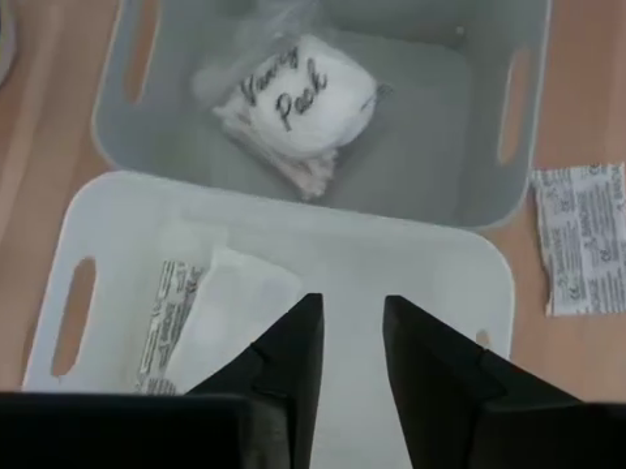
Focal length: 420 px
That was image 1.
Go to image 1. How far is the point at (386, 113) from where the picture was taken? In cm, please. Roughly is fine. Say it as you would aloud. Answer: Twenty-seven centimetres
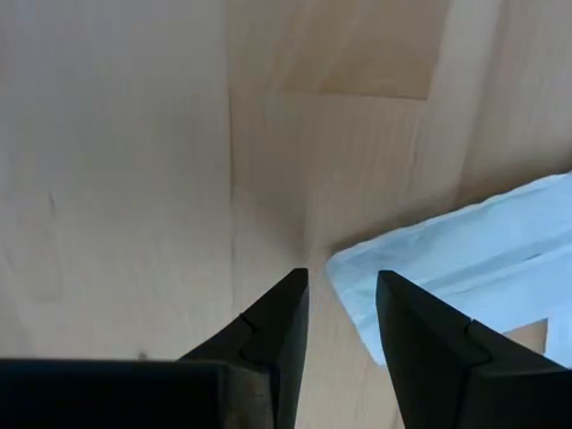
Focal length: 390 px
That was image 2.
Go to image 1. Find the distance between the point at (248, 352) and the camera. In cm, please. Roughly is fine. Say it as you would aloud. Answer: Seven centimetres
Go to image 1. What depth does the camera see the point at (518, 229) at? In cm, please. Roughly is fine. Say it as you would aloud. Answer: Twenty-six centimetres
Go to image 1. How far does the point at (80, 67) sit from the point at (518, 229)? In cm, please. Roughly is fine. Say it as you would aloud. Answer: Thirty centimetres
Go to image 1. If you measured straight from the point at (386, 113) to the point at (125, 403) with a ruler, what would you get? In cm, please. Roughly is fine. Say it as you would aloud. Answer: Twenty-six centimetres
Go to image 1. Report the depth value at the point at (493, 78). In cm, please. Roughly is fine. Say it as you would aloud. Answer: Twenty-three centimetres
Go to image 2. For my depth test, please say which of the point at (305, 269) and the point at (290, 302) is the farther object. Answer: The point at (305, 269)
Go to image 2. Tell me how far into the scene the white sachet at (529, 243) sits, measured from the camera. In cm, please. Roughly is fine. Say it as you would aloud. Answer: Eleven centimetres
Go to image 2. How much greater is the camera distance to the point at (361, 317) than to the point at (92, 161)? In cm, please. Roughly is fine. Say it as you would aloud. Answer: Two centimetres
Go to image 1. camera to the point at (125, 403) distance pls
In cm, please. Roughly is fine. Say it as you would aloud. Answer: Three centimetres
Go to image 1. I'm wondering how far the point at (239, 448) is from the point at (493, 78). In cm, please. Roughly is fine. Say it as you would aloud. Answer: Twenty-five centimetres
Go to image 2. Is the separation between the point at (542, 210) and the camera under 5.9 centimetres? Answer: No
